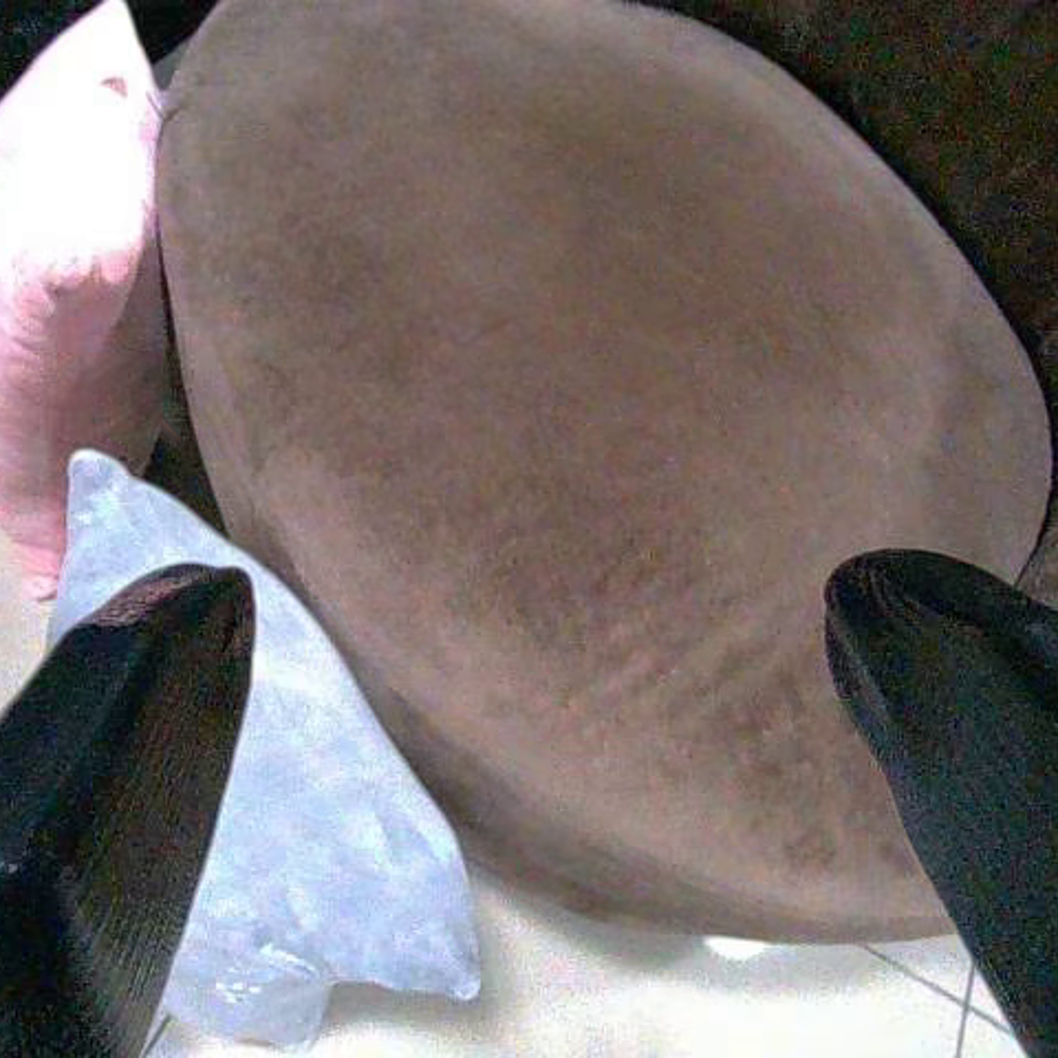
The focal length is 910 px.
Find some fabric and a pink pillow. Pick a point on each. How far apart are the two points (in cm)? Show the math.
Fabric: at (576, 342), depth: about 46.7 cm
Pink pillow: at (56, 274), depth: about 48.8 cm
Gap in the image plane: about 28.1 cm
Depth gap = 48.8 - 46.7 = 2.1 cm
Distance = sqrt(gap in the image plane^2 + depth gap^2) = sqrt(28.1^2 + 2.1^2) = 28.2 cm
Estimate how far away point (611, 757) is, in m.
0.405
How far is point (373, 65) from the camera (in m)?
0.546
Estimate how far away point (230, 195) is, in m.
0.503
